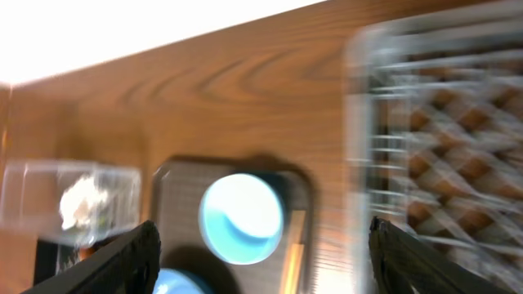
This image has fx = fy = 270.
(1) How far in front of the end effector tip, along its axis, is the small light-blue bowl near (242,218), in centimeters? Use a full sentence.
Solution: Depth-wise, along the approach, the small light-blue bowl lies in front of the fingers by 25.3 centimetres.
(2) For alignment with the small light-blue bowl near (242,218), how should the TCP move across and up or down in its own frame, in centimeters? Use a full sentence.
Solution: To line the gripper up with the small light-blue bowl near (242,218) in its own frame, it should move 2.8 centimetres left and 20.0 centimetres down.
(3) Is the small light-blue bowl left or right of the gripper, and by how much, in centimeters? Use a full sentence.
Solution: The lateral shift required before the jaws line up with the small light-blue bowl is 2.8 centimetres left.
